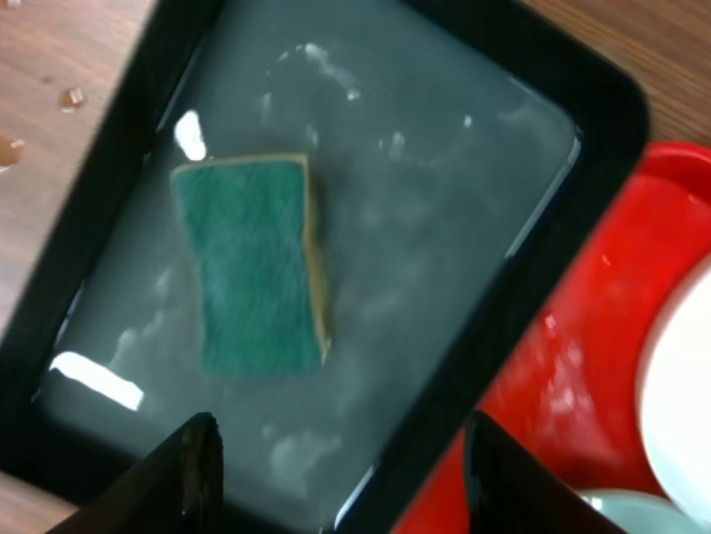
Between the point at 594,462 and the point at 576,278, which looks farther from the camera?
the point at 594,462

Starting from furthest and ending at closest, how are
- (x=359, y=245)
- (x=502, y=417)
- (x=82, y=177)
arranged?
1. (x=502, y=417)
2. (x=359, y=245)
3. (x=82, y=177)

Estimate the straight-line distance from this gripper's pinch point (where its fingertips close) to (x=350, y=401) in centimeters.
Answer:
15.2

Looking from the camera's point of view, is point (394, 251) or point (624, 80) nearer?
point (624, 80)

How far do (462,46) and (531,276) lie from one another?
0.347ft

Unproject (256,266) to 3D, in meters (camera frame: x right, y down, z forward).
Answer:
(-0.041, 0.000, 0.199)

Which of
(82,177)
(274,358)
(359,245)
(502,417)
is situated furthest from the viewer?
(502,417)

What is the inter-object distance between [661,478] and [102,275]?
0.298 meters

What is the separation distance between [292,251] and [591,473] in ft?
0.667

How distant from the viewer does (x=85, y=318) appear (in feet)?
0.744

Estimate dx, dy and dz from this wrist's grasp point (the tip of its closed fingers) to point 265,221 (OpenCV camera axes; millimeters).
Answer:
(-33, -52, 100)

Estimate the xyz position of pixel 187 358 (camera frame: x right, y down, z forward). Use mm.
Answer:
(-83, 45, 234)

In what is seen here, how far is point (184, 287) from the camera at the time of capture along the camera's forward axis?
0.227m

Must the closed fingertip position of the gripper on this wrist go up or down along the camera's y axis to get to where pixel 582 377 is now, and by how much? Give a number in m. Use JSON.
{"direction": "down", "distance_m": 0.023}

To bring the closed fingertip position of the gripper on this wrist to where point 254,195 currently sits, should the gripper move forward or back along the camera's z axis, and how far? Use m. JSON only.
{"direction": "forward", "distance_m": 0.097}

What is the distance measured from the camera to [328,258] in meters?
0.228

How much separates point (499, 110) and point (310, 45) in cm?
9.0

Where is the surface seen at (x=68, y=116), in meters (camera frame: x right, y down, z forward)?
(-0.130, -0.068, 0.212)

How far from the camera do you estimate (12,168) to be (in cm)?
21.5

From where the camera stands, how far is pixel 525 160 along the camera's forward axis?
22.5 cm

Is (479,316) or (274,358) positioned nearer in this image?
(274,358)

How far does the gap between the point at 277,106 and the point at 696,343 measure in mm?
234

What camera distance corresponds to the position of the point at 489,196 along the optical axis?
227 millimetres

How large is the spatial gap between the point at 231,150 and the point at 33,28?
10.0cm

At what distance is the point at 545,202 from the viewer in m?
0.228

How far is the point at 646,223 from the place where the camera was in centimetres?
23.4

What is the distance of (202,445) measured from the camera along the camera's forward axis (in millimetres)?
87
